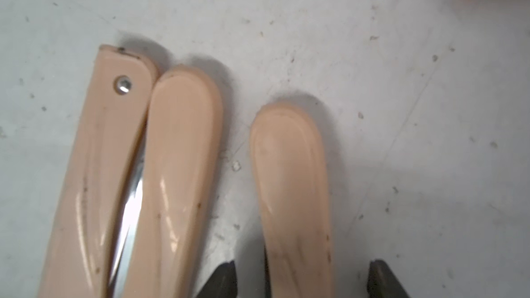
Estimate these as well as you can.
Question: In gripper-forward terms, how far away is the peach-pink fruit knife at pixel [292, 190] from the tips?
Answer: 0.005 meters

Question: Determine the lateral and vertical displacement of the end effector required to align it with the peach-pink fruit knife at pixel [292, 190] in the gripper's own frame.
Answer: left 0.003 meters / up 0.028 meters

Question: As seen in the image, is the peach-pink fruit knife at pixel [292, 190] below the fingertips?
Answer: no

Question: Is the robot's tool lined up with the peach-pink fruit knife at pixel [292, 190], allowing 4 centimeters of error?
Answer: yes

